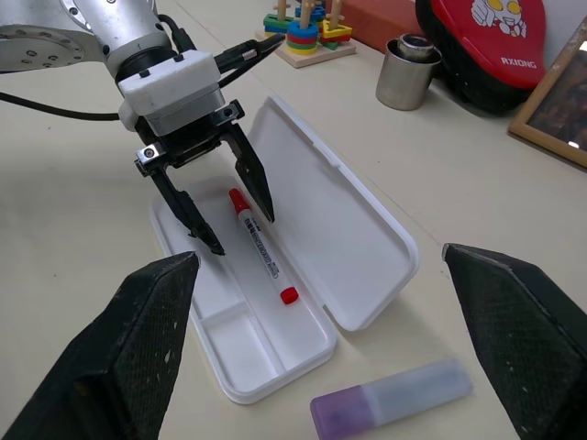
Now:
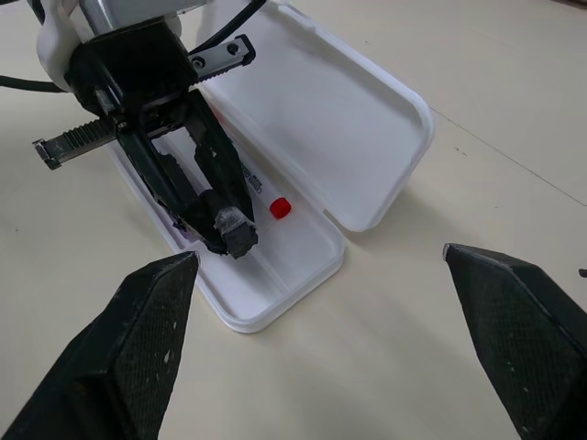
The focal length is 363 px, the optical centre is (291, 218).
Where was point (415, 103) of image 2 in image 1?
[406, 239]
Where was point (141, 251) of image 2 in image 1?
hidden
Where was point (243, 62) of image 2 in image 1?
moved
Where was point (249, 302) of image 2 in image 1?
[247, 377]
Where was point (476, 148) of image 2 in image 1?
hidden
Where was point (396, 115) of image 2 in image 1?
[392, 244]
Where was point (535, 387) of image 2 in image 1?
on the gripper
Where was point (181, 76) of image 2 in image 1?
moved
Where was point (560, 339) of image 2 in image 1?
on the gripper
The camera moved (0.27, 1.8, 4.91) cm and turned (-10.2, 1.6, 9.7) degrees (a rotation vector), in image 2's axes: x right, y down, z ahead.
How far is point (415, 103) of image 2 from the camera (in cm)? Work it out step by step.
In image 1: (406, 239)
Lens distortion: small
With the camera's turn undone = (406, 239) rotated by (10.2, -1.6, -9.7) degrees = (392, 156)
Disparity in y = 156 - 103 = 53 px
Pixels from centre = 156 - 218 = -62 px
Depth = (focal length · move down - pixels from centre · move ahead) / disparity = (363 · 1.8 - (-62) · 4.91) / 53 = (653.4 - (-304.42)) / 53 = 957.82 / 53 = 18.1 cm
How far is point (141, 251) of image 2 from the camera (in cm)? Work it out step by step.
In image 1: hidden, so can't triangulate
Depth ≈ 23.3 cm
